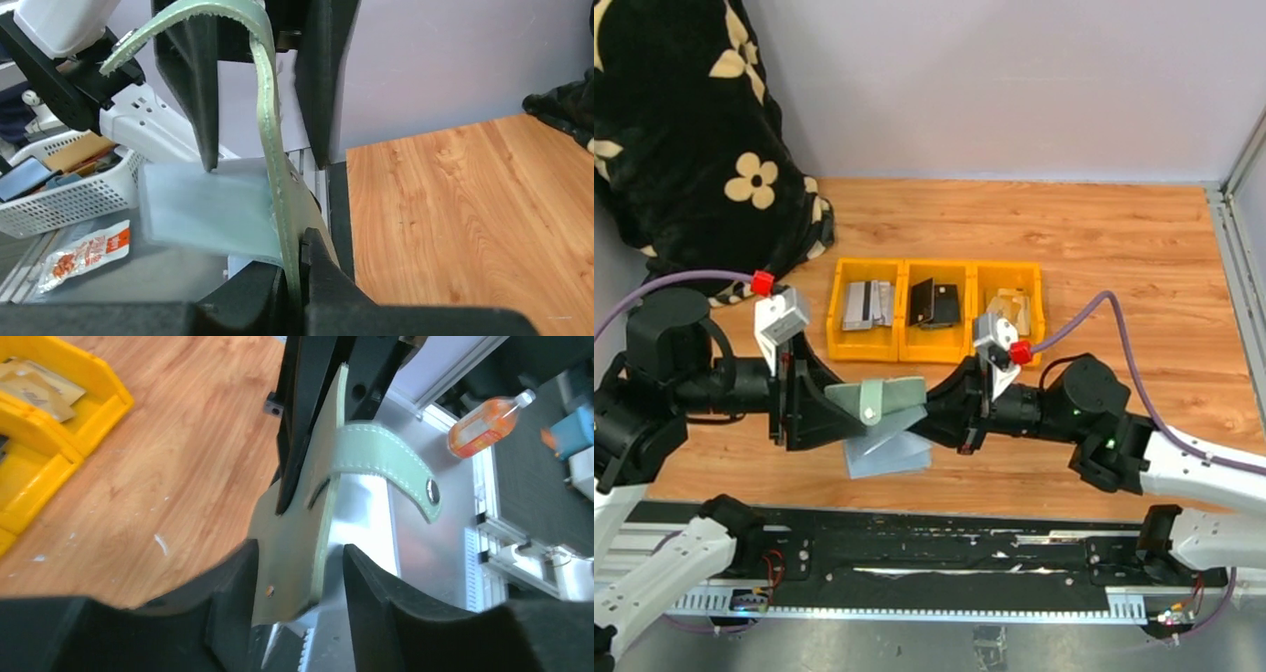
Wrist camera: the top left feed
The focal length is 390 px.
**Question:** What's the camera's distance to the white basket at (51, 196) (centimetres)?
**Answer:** approx. 71.4 centimetres

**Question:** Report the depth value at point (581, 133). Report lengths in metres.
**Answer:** approx. 0.565 metres

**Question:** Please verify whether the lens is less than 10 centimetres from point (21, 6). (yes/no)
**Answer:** no

